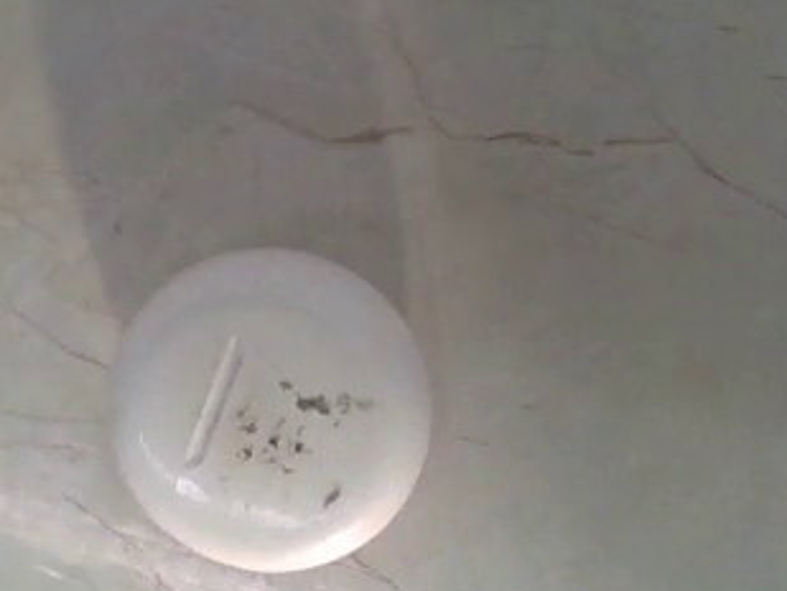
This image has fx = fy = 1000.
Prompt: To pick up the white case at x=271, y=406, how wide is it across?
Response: roughly 4.8 centimetres

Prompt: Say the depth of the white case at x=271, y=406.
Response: roughly 14.5 centimetres

